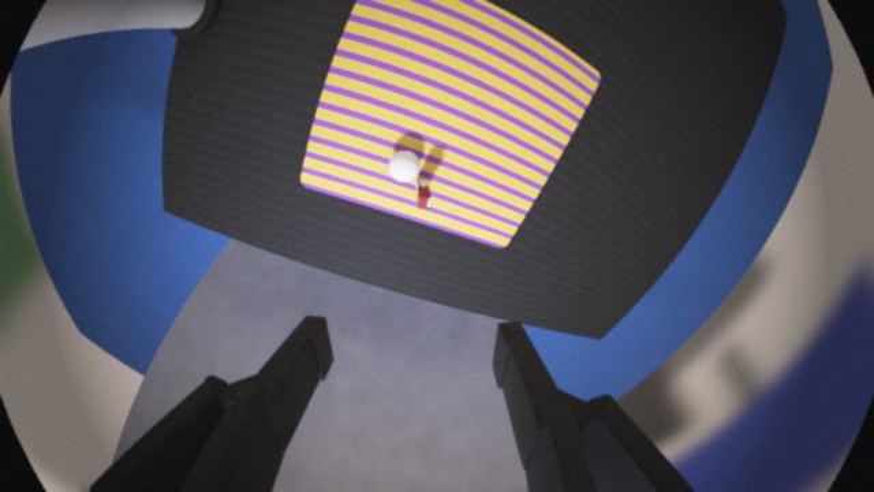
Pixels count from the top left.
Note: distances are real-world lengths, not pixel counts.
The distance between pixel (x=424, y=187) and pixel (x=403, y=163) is 4 centimeters.
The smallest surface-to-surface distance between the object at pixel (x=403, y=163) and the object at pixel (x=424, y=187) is 1 centimeter.
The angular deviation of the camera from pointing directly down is 35 degrees.
